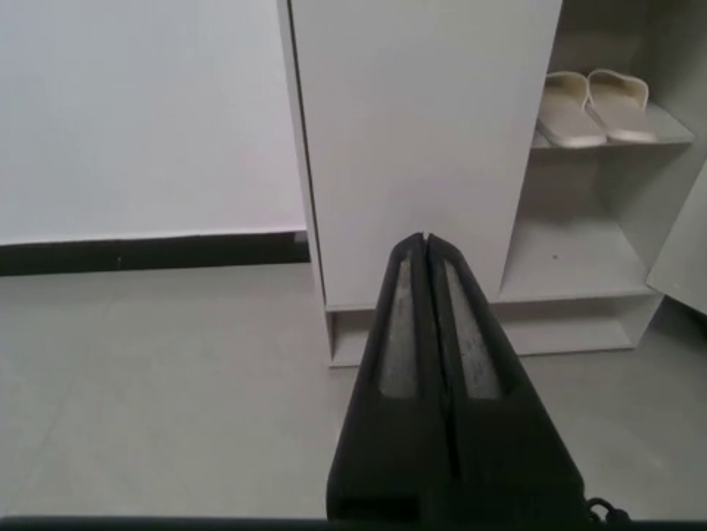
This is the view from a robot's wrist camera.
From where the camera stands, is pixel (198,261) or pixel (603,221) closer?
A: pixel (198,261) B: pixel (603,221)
B
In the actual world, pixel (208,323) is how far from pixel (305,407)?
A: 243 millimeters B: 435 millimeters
A
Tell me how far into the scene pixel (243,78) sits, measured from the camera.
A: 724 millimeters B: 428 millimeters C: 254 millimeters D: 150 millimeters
A
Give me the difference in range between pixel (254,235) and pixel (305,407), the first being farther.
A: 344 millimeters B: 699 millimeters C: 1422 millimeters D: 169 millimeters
D
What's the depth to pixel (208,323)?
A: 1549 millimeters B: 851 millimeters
B
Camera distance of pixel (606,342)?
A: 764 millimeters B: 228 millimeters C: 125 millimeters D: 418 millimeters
A
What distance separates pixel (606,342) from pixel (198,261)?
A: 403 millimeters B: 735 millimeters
B
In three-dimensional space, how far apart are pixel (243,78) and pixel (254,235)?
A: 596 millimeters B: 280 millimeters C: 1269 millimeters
B
